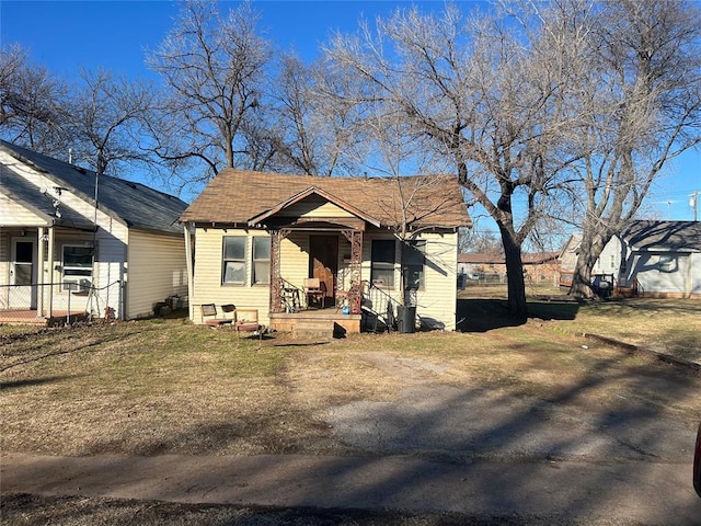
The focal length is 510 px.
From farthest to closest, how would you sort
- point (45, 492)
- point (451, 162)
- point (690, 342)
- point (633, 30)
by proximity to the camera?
1. point (633, 30)
2. point (451, 162)
3. point (690, 342)
4. point (45, 492)

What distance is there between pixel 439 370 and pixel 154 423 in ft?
16.7

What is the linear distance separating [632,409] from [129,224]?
43.1ft

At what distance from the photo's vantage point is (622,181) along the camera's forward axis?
1770 centimetres

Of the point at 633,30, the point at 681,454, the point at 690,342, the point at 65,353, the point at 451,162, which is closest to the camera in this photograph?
the point at 681,454

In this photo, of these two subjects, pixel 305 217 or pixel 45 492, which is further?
pixel 305 217

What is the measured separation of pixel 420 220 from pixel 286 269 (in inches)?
164

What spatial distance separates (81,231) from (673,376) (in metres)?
15.0

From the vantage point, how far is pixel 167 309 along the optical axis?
16.9 meters

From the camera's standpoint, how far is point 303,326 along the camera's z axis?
12781mm

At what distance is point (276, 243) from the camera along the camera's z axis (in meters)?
13.8

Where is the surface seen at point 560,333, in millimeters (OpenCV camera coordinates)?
(6210, 2092, 14953)

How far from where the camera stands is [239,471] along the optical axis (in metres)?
4.48

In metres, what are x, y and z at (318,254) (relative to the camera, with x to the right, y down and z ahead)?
(-0.97, -0.25, 15.12)

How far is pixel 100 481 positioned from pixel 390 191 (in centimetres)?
1376

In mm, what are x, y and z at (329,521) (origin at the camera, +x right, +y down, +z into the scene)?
(-153, 1844, 3611)

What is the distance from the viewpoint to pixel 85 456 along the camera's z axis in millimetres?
4820

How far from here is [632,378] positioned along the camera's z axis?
29.6ft

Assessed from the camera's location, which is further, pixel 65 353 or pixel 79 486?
pixel 65 353

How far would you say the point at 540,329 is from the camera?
1598cm

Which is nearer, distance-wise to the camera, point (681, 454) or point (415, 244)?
point (681, 454)

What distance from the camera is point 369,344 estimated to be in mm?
11828

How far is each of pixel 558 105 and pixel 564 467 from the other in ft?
42.5
